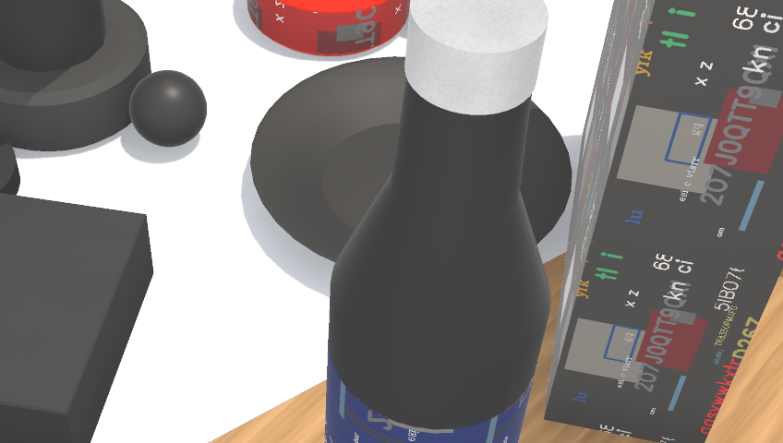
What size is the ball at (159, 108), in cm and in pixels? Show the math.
Physical span ≈ 3.4 cm
Endpoints: (129, 108), (206, 108)
Span in the image = 206 - 129 = 77 px
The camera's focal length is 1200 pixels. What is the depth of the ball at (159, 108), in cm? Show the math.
Depth = focal length × physical span / span in the image = 1200 × 3.4 / 77 = 53.0 cm
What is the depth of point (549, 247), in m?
0.53
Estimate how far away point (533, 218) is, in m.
0.52
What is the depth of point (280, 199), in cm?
51.5
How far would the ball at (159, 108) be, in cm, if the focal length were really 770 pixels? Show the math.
Depth = focal length × physical span / span in the image = 770 × 3.4 / 77 = 34.0 cm
